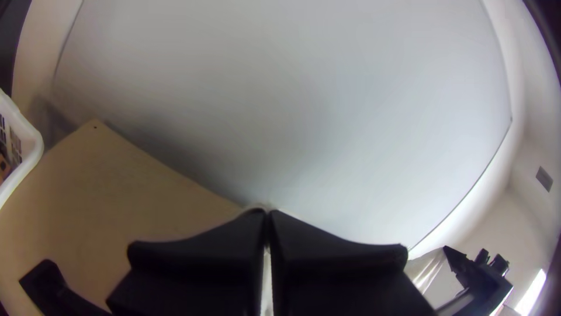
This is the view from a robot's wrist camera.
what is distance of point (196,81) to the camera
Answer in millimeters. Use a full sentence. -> Point (196,81) appears at a camera distance of 404 millimeters.
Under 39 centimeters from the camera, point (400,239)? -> no
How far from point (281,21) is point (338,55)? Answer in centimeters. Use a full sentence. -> The 3D distance between point (338,55) and point (281,21) comes to 14.6 centimeters.
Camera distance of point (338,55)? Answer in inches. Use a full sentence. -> The range from the camera to point (338,55) is 15.2 inches.
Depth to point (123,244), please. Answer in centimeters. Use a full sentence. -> Along the camera's viewing axis, point (123,244) is 21.4 centimeters out.
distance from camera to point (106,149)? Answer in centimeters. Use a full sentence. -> Looking through the camera, point (106,149) is about 30.0 centimeters away.
